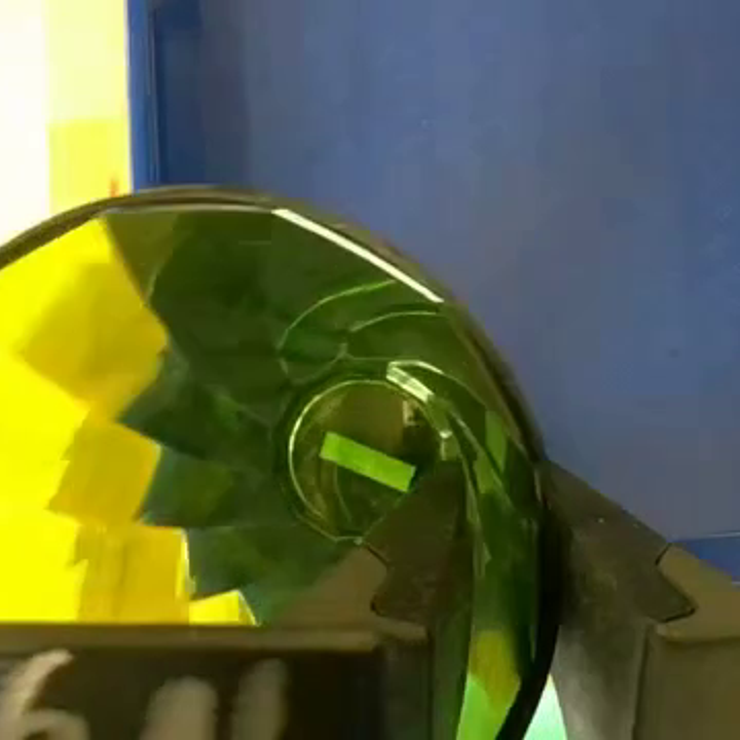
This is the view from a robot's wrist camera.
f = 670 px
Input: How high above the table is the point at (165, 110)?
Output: Approx. 1.6 cm
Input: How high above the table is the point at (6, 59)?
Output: Approx. 0.0 cm
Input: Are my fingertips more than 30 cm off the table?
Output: No
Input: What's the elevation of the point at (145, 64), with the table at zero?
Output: Approx. 2.1 cm
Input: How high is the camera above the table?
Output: Approx. 24.6 cm
